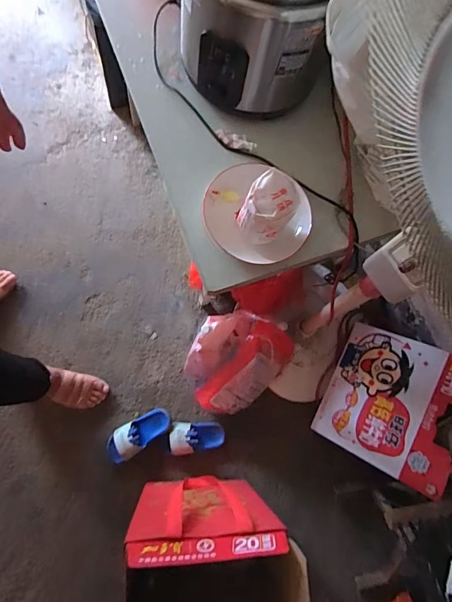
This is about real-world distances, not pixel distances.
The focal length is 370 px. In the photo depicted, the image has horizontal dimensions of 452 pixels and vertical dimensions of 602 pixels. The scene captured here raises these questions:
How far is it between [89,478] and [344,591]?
30.03 inches

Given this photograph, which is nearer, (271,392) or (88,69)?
(271,392)

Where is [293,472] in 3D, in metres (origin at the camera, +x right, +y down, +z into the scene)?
(0.195, 0.492, 1.064)

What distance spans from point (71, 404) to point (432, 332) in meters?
1.051

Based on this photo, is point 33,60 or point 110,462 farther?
point 33,60

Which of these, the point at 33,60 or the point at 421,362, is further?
the point at 33,60

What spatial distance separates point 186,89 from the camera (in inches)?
30.22

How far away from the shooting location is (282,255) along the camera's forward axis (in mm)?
670

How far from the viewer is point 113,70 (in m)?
1.194

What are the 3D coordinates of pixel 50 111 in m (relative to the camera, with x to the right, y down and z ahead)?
(-0.609, -0.655, 1.281)

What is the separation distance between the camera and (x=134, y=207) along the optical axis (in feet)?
4.023

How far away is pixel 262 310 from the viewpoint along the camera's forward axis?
103.5 cm

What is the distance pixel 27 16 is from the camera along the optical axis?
1434mm

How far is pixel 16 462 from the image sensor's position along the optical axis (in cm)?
100.5

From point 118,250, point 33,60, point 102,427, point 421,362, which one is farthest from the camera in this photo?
point 33,60

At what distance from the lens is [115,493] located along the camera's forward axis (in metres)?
1.018

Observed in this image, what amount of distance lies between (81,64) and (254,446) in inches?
56.92

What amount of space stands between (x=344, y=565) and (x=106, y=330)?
37.69 inches

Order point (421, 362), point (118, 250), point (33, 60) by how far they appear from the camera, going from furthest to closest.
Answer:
point (33, 60) → point (118, 250) → point (421, 362)

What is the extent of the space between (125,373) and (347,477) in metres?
0.698

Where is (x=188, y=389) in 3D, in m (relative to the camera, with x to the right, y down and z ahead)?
(-0.112, 0.262, 1.091)

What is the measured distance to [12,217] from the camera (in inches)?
46.46

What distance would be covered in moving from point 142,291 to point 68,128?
0.643m
